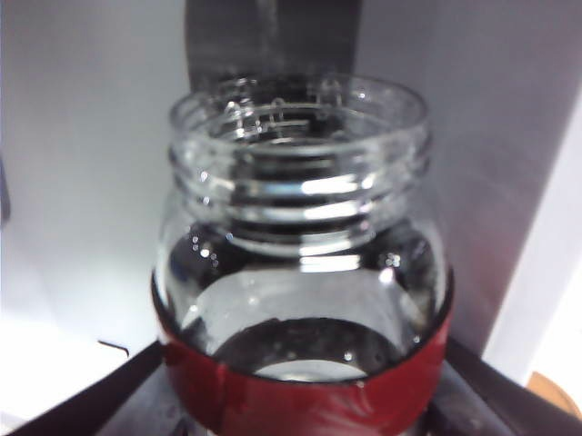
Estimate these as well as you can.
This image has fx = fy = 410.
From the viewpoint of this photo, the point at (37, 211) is 17.9 cm away.
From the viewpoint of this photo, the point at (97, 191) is 16.3 cm away.
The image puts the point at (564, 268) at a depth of 10.3 cm.
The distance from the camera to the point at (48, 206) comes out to 17.6 cm.
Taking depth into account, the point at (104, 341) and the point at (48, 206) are 9.9 cm apart.
